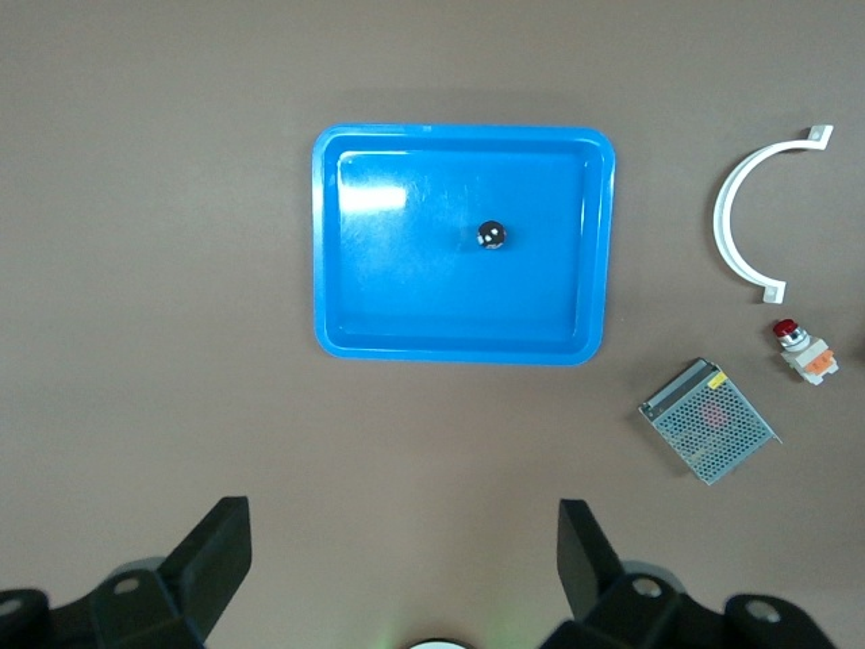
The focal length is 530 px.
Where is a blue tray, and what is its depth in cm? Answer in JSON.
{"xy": [392, 311], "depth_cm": 63.1}
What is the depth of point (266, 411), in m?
0.659
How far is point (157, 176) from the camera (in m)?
0.613
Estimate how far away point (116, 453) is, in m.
0.676
